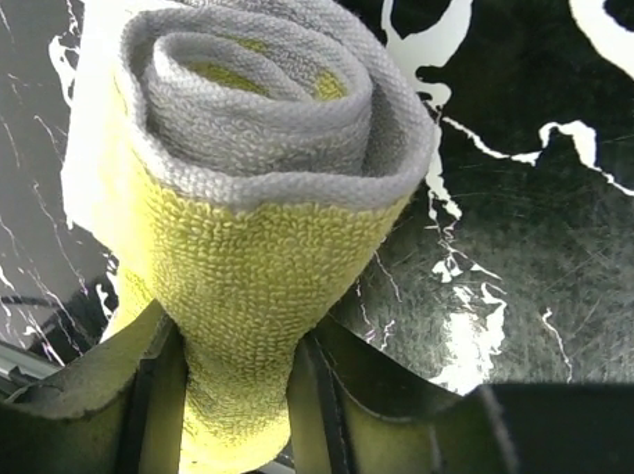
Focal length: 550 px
- How far would the fingers have to move in a straight line to touch the towel at (250, 146) (inches)? Reply in plain English.
- The towel at (250, 146) sits 2.5 inches from the gripper's fingertips.
